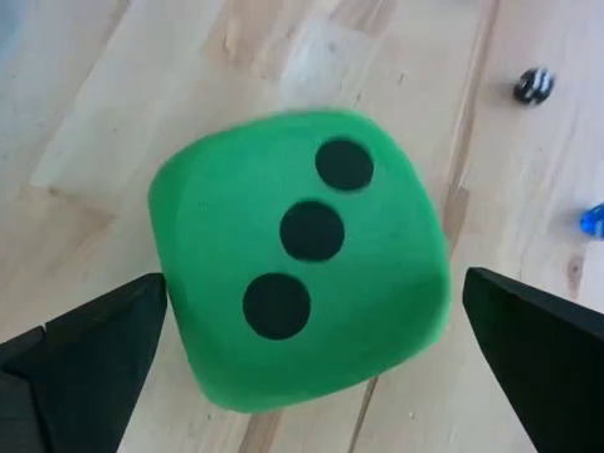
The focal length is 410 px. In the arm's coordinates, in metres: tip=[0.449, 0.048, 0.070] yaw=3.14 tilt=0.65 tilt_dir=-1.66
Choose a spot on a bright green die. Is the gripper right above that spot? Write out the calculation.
Bright green die: pixel (301, 257)
Going straight down, the gripper lands at: (325, 293)
Gap right in the image ≈ -0.007 m
Gap up in the image ≈ 0.009 m
Image right, in the arm's axes = (cos(yaw), sin(yaw)) = (cos(3.14), sin(3.14)) = (-1.000, 0.002)
Image up, in the arm's axes = (-sin(yaw), cos(yaw)) = (-0.002, -1.000)
Move = gap right * image right + gap up * image up = -0.007 * (-1.000, 0.002) + 0.009 * (-0.002, -1.000) = (0.007, -0.009) m
Target = tip + move = (0.449, 0.048) + (0.007, -0.009) = (0.456, 0.039) m
Distance to move = sqrt(0.007^2 + (-0.009)^2) = 0.011 m
Lined up (within 0.02 m)? 0.011 < 0.02, so yes
